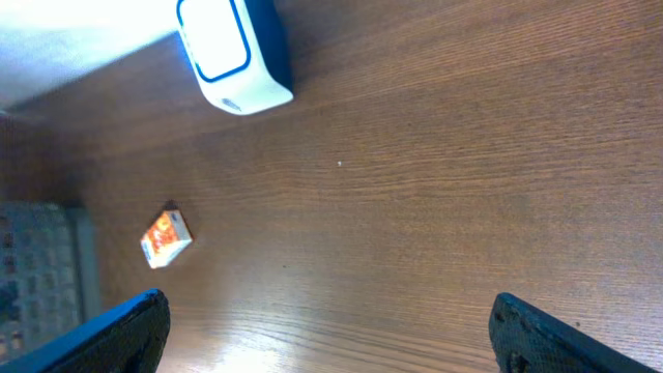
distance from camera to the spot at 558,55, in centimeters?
I'd estimate 26.0 cm.
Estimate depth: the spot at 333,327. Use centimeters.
That's 36.8 cm.
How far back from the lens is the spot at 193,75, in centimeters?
About 45.9 cm.
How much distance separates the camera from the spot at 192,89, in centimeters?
Around 46.0 cm.
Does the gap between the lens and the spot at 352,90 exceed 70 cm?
No.
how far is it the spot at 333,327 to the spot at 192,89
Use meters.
Roughly 0.358 m in a straight line.
